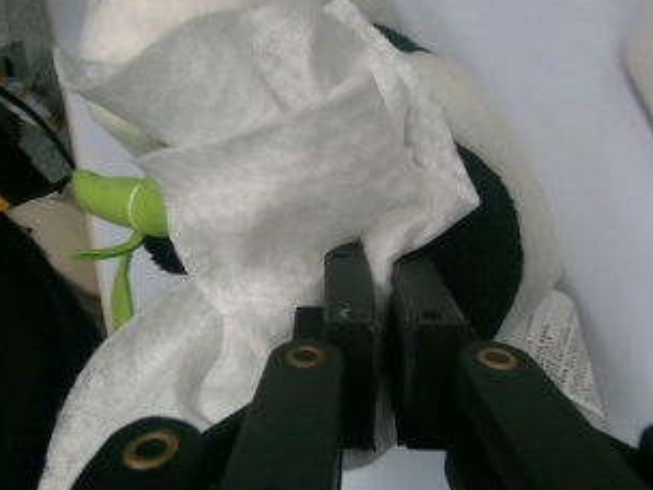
Input: Find out if the spot at (613, 301) is farther than 0.1 metres from the camera
Output: yes
Input: Quick one: depth of the spot at (142, 327) in metres?
Output: ~0.129 metres
Input: Depth estimate for the spot at (149, 458), please. (in metres)
Output: ~0.056 metres
Input: How far from the camera would you say the spot at (190, 347) is in metres?
Output: ~0.119 metres
Input: depth of the spot at (578, 396)
(in metres)
Output: ~0.203 metres
